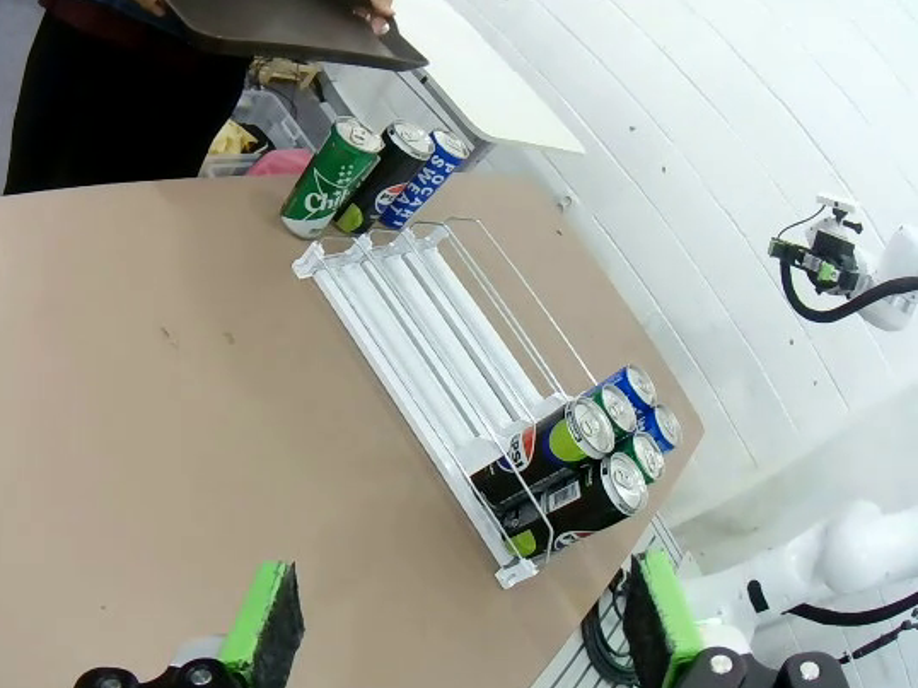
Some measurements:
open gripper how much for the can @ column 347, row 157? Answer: 49 millimeters.
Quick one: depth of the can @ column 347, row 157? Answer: 552 millimeters.
